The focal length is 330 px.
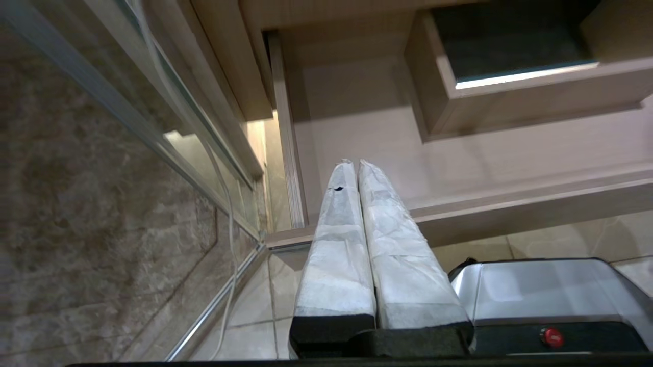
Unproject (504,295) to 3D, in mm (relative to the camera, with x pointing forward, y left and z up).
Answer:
(499, -278, -164)

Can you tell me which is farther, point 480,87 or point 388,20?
point 388,20

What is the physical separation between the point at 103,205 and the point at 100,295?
210 millimetres

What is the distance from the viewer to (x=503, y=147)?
58.3 centimetres

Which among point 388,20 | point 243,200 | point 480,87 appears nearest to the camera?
point 480,87

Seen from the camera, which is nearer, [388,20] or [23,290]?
[388,20]

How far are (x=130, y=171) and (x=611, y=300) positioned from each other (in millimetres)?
993

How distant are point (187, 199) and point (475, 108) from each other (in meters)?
0.645

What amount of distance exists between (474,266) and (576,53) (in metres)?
0.508

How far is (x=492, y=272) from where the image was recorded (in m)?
0.513

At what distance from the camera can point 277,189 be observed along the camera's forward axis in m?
0.797

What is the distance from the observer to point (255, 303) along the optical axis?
0.705 meters

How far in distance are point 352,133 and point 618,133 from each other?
50.2 centimetres

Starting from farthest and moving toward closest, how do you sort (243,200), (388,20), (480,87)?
(243,200) → (388,20) → (480,87)

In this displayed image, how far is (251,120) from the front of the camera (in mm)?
646

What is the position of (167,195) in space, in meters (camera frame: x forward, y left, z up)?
(0.777, 0.378, -0.013)

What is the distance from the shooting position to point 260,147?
775 millimetres

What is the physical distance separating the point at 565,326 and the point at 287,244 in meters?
0.445

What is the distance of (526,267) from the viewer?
0.519 meters

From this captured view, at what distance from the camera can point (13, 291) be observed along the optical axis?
710 mm

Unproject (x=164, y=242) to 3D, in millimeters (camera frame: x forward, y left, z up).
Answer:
(733, 364, -119)

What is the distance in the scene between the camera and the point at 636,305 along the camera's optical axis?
485mm

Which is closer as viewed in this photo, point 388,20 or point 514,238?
point 388,20
